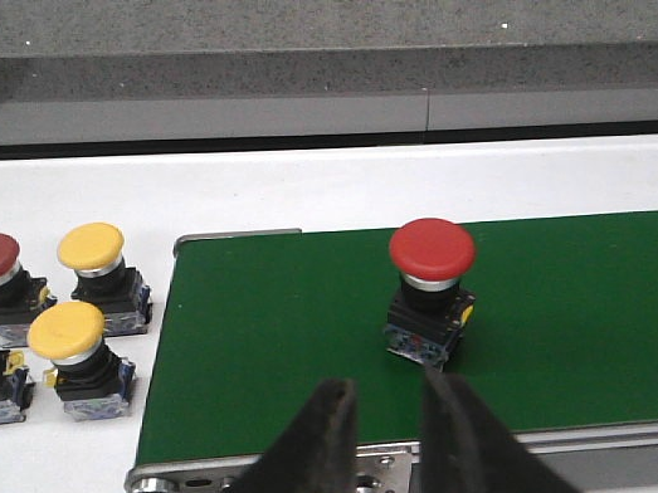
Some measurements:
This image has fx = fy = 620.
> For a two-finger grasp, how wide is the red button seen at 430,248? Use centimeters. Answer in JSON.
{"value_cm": 3.9}
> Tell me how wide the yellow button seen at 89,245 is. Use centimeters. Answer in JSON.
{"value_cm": 3.6}
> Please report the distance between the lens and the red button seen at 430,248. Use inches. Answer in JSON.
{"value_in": 10.9}
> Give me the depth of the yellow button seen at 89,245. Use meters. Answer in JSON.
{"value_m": 0.372}
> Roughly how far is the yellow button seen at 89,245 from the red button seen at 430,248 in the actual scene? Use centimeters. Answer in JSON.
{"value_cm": 21.9}
